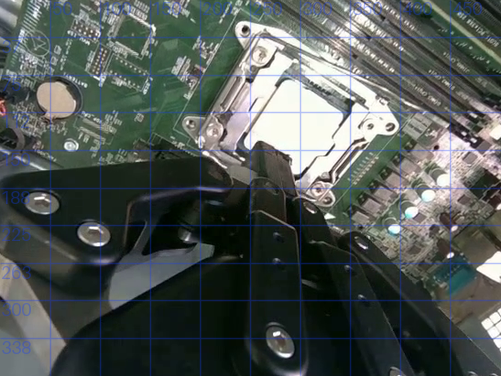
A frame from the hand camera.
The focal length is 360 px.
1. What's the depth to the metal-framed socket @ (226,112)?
Around 191 mm.
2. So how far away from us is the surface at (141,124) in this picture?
199 mm from the camera.
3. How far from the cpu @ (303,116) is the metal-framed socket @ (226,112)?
40 mm
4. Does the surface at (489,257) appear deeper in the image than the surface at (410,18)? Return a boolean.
True
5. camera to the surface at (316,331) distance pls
Somewhere near 78 mm.
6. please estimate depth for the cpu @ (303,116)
The cpu @ (303,116) sits about 190 mm away.
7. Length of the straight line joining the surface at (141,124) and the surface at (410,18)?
About 147 mm, straight-line.
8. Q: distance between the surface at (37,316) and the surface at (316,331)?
About 55 mm.
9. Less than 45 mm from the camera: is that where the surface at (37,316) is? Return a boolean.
False
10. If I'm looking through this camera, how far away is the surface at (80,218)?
Roughly 71 mm from the viewpoint.
